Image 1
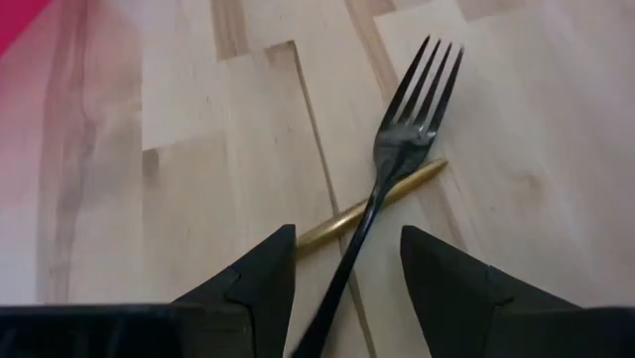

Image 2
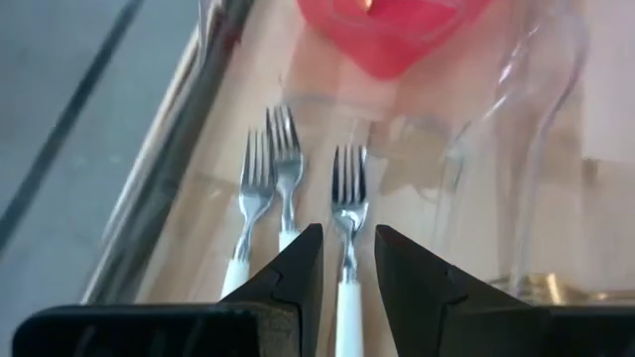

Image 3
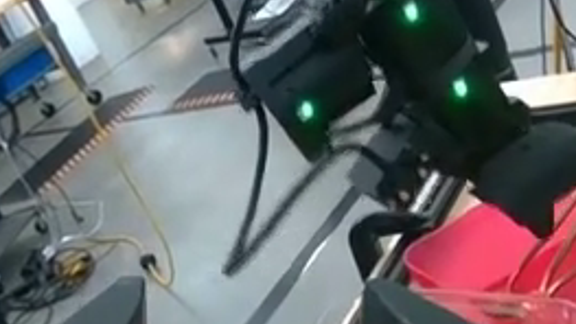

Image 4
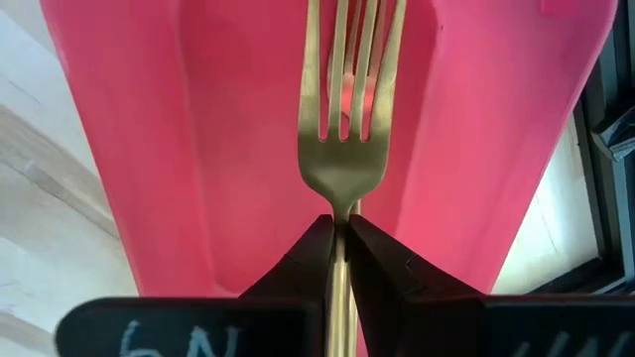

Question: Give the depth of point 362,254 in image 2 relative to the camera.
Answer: Close to 8.3 inches.

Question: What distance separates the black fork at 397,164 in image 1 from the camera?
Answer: The black fork at 397,164 in image 1 sits about 5.2 inches away.

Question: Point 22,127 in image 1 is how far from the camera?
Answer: I'd estimate 6.9 inches.

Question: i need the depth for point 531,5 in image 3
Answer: Depth: 131.8 inches.

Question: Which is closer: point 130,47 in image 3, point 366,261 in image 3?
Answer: Point 366,261 in image 3 is in front.

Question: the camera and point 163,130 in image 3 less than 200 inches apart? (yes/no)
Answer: Yes.

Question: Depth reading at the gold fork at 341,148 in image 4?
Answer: Roughly 4.1 inches from the viewpoint.

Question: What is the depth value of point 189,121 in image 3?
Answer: Depth: 161.6 inches.

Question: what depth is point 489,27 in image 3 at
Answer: Maybe 77.5 inches.

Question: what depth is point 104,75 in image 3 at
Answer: Looks like 223.1 inches.

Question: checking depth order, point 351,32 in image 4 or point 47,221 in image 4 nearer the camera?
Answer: Point 351,32 in image 4, I think.

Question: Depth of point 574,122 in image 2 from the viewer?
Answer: It's about 8.8 inches away.

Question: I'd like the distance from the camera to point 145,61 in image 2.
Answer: Point 145,61 in image 2 sits about 52.9 inches away.

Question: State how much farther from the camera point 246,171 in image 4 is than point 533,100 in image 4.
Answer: About 2.3 inches.

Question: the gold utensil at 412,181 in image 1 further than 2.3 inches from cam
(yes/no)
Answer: Yes.

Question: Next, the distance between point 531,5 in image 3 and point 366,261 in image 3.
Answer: roughly 116.1 inches

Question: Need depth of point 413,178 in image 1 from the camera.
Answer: I'd say 5.2 inches.

